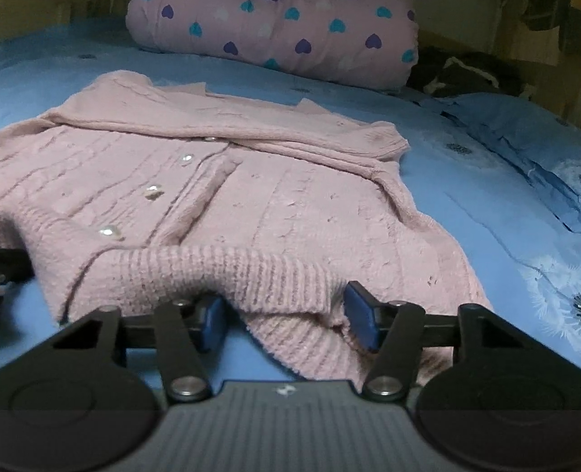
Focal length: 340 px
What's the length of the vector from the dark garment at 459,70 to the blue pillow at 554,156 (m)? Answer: Approx. 0.806 metres
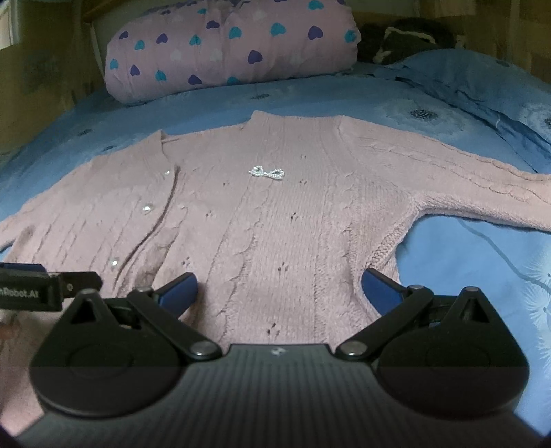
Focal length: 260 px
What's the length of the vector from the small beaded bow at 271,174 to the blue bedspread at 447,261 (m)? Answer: Approx. 0.172 metres
